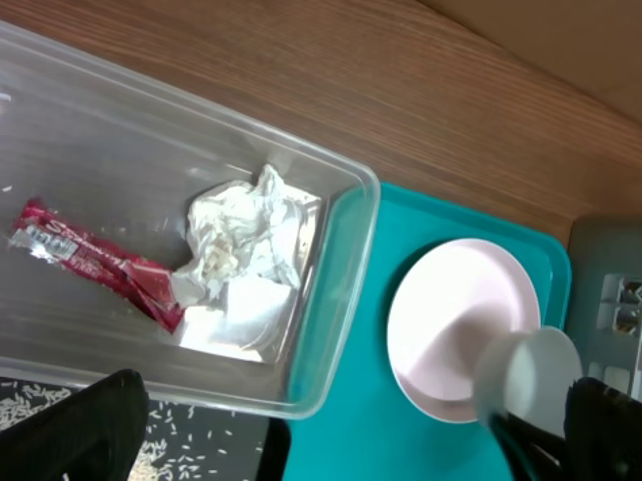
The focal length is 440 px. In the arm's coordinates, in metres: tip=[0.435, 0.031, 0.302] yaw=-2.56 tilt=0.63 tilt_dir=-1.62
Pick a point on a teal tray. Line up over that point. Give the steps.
Teal tray: at (366, 439)
Spot straight below the gripper: (221, 292)
Offset right in the image ≈ 0.141 m
Offset up in the image ≈ -0.149 m
Image right, in the arm's axes = (cos(yaw), sin(yaw)) = (cos(-2.56), sin(-2.56)) = (-0.836, -0.549)
Image up, in the arm's axes = (-sin(yaw), cos(yaw)) = (0.549, -0.836)
Move = offset right × image right + offset up × image up = 0.141 × (-0.836, -0.549) + (-0.149) × (0.549, -0.836) = (-0.200, 0.047) m
Goal = tip + move = (0.435, 0.031) + (-0.200, 0.047) = (0.235, 0.078) m
Distance to move = √((-0.200)² + 0.047²) = 0.205 m
Already lined up (within 0.02 m)? 0.205 ≥ 0.02, so no
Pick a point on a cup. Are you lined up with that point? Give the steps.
Cup: at (529, 366)
Spot straight below the gripper: (221, 292)
Offset right in the image ≈ 0.254 m
Offset up in the image ≈ -0.067 m
Image right, in the arm's axes = (cos(yaw), sin(yaw)) = (cos(-2.56), sin(-2.56)) = (-0.836, -0.549)
Image up, in the arm's axes = (-sin(yaw), cos(yaw)) = (0.549, -0.836)
Move = offset right × image right + offset up × image up = 0.254 × (-0.836, -0.549) + (-0.067) × (0.549, -0.836) = (-0.249, -0.083) m
Goal = tip + move = (0.435, 0.031) + (-0.249, -0.083) = (0.186, -0.052) m
Distance to move = √((-0.249)² + (-0.083)²) = 0.262 m
Lined up (within 0.02 m)? 0.262 ≥ 0.02, so no
